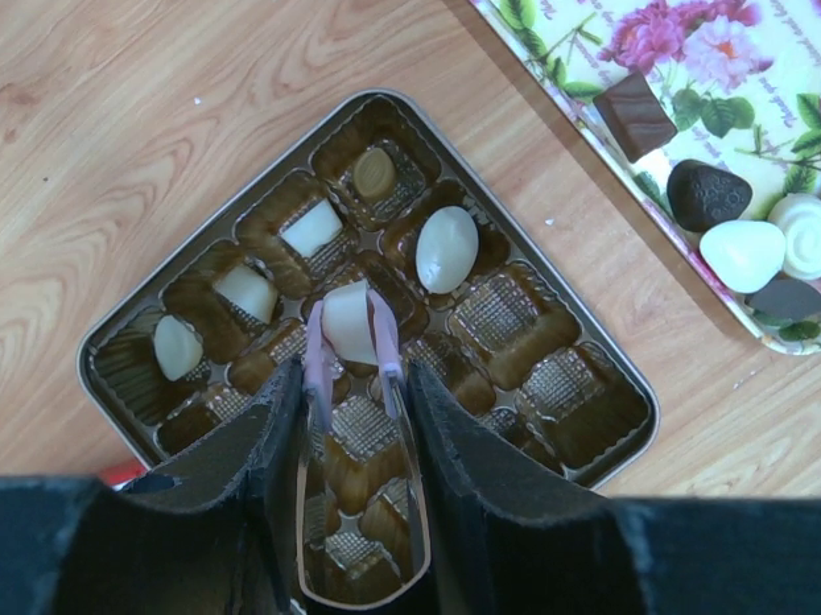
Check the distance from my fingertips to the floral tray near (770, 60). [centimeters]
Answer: Close to 24.8 cm.
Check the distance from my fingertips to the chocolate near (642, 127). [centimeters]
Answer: Close to 18.7 cm.
